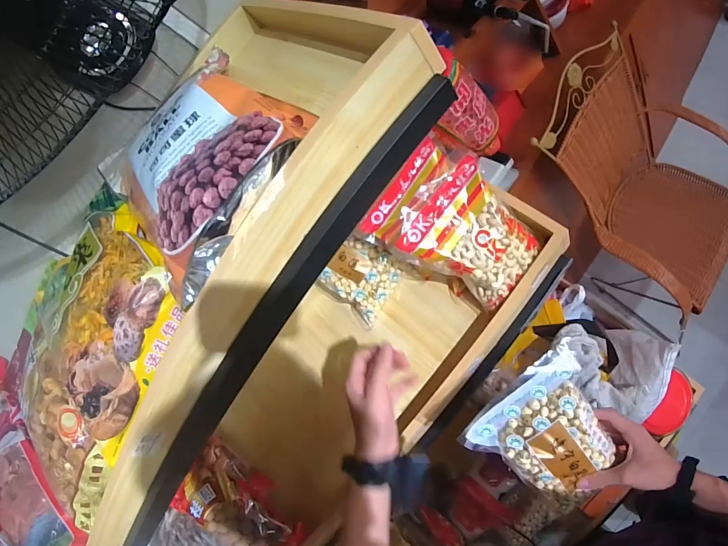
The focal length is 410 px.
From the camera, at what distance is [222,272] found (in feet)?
1.002

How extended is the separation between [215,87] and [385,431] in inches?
16.49

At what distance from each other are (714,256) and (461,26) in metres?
0.961

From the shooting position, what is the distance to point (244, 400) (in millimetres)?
808

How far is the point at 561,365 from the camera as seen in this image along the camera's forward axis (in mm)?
412

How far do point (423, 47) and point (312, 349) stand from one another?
576 mm

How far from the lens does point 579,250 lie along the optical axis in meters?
1.409

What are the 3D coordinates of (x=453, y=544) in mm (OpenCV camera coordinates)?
(185, 588, 737)

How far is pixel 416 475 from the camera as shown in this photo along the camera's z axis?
0.459 m

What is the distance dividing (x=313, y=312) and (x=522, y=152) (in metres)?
0.682

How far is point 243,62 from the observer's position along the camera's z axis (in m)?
0.476

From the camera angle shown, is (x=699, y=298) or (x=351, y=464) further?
(x=699, y=298)

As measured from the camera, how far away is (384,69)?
28.4 centimetres

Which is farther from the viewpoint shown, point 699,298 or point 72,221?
point 699,298

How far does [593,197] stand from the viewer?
3.210ft

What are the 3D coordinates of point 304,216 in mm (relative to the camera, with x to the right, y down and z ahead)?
(-48, -45, 326)

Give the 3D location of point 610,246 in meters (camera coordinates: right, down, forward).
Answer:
(0.603, -0.072, 0.882)

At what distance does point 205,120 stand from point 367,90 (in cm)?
15.0

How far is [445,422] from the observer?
2.027ft

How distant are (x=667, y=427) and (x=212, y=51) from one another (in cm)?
94.4
